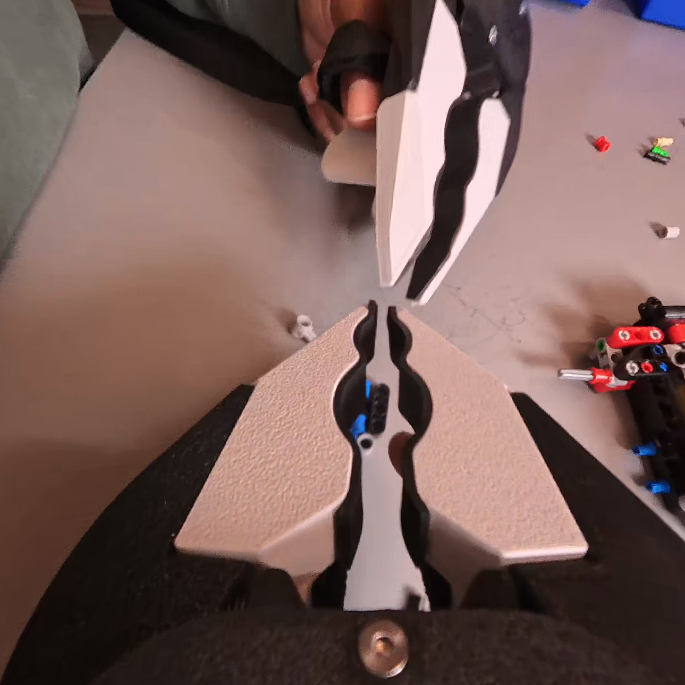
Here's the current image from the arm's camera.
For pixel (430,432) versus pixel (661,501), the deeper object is pixel (661,501).
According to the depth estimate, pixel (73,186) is 24.3 centimeters from the camera.
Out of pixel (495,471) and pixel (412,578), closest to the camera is pixel (495,471).
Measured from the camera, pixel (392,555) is 16.4 centimeters away.
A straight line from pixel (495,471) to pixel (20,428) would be 19.0 centimeters long.
